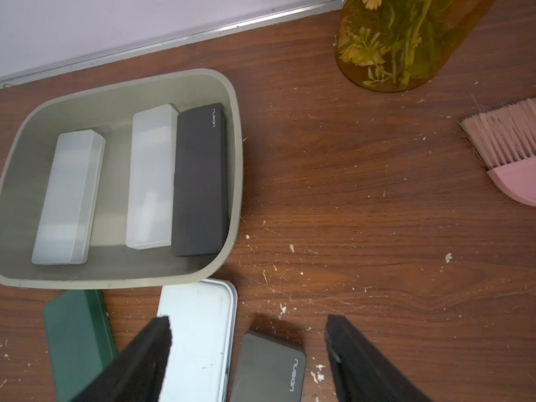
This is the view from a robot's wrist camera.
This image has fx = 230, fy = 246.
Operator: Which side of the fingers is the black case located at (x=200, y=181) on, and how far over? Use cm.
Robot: 4.8 cm left.
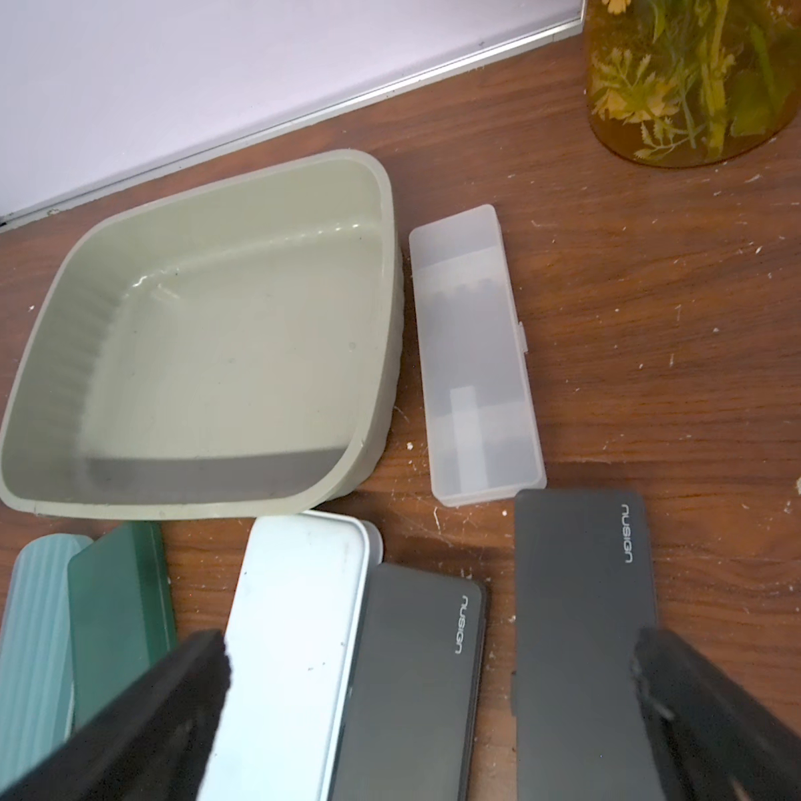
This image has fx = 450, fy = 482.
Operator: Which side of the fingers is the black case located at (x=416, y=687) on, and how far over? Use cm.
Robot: 0.5 cm right.
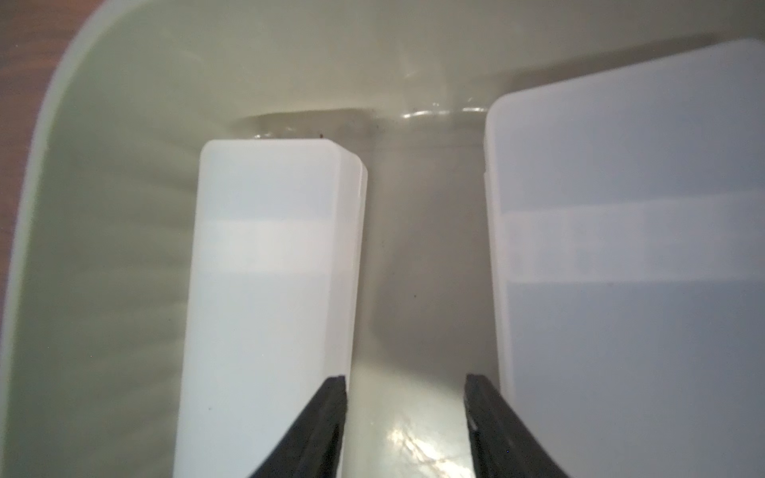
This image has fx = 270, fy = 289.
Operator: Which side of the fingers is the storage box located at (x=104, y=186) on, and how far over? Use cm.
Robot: 11.5 cm left.
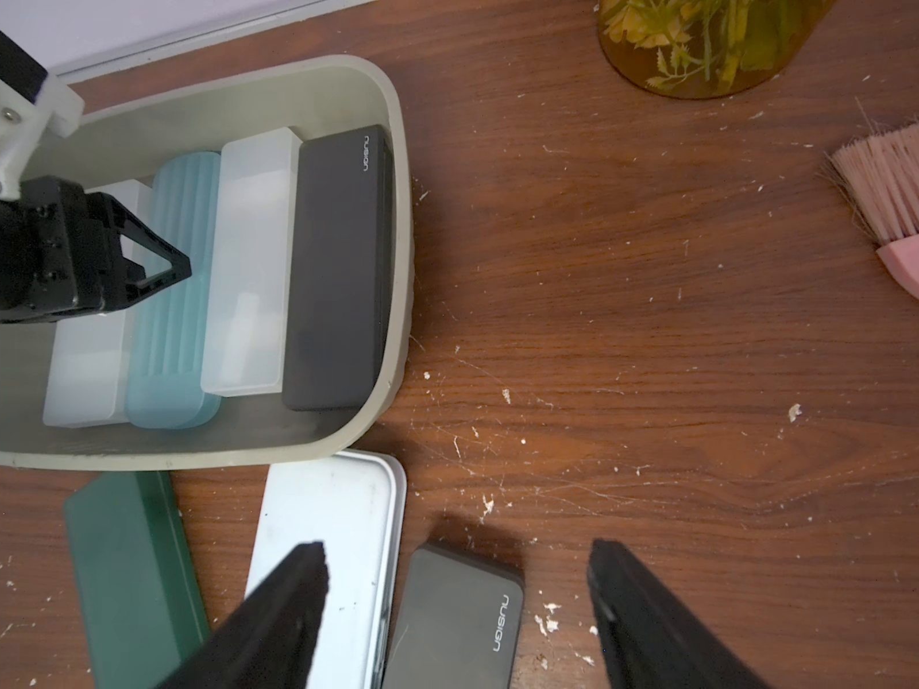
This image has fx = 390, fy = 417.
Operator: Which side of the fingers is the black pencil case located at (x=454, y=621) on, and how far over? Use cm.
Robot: 0.9 cm right.
